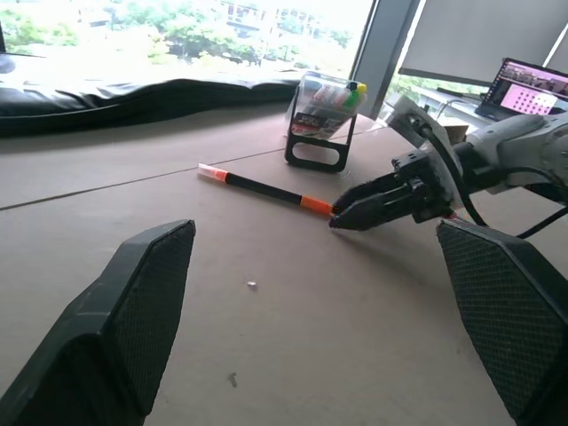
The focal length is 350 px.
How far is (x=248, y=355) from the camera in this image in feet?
0.61

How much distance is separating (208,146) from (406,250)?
0.24 meters

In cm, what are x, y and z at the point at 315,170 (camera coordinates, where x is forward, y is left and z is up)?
(42.2, -3.6, 4.9)

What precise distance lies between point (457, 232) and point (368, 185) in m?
0.23

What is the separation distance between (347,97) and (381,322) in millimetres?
247

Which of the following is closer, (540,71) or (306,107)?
(306,107)

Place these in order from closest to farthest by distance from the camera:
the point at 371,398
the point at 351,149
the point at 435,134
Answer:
the point at 371,398, the point at 435,134, the point at 351,149

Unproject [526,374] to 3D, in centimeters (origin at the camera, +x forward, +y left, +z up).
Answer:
(6.6, -4.6, -3.1)

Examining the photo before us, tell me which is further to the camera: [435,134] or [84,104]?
[84,104]

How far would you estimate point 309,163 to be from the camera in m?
0.42

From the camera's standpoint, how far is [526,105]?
1.31 m

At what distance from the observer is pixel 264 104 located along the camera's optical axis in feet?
1.92

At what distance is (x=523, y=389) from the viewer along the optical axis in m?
0.07

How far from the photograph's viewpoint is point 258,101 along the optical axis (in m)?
0.57

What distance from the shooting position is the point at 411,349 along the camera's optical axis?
215 mm

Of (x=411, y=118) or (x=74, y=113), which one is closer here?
(x=411, y=118)

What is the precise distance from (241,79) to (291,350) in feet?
1.49

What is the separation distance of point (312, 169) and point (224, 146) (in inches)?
4.26

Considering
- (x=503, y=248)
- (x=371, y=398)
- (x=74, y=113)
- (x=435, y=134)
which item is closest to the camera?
(x=503, y=248)

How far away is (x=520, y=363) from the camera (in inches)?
2.65

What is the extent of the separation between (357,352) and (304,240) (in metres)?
0.11

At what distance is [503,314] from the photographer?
0.237 feet

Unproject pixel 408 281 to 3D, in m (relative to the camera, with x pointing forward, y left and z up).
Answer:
(0.274, -0.096, -0.055)
